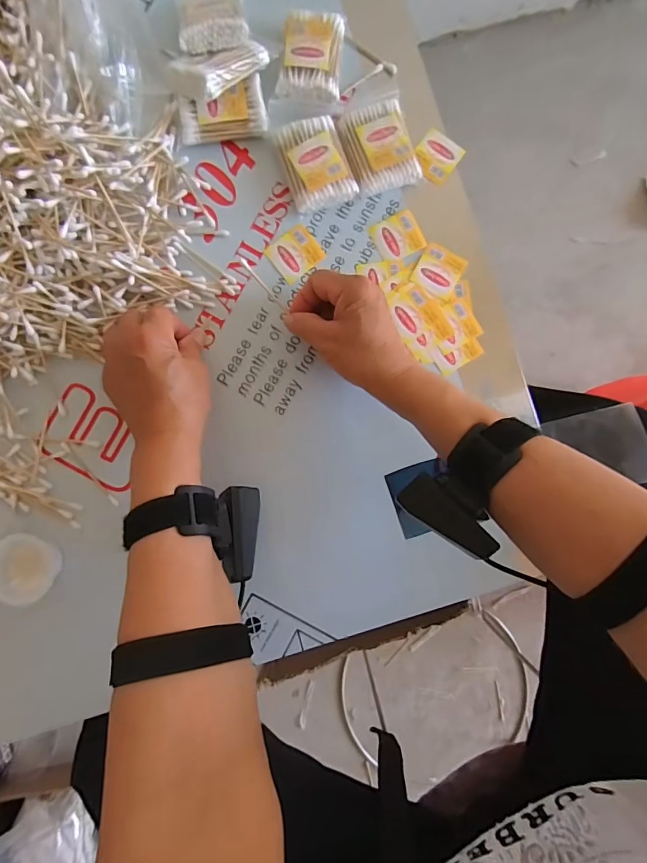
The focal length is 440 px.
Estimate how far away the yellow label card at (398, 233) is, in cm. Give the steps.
Edge pixels: (376, 250), (419, 226)
True size ≈ 4.4 cm
Apparent size = √((419 - 376)² + (250 - 226)²) = 49 px
Depth = focal length × true size / apparent size = 440 × 4.4 / 49 = 39.5 cm
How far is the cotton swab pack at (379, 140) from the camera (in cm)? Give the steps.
Edge pixels: (365, 107), (392, 189)
True size ≈ 7.9 cm
Apparent size = √((392 - 365)² + (189 - 107)²) = 86 px
Depth = focal length × true size / apparent size = 440 × 7.9 / 86 = 40.4 cm
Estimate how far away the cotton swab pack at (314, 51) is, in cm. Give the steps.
Edge pixels: (316, 12), (307, 99)
True size ≈ 7.9 cm
Apparent size = √((316 - 307)² + (99 - 12)²) = 87 px
Depth = focal length × true size / apparent size = 440 × 7.9 / 87 = 40.0 cm
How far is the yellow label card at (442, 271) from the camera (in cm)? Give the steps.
Edge pixels: (452, 252), (429, 294)
True size ≈ 4.3 cm
Apparent size = √((452 - 429)² + (294 - 252)²) = 48 px
Depth = focal length × true size / apparent size = 440 × 4.3 / 48 = 39.4 cm
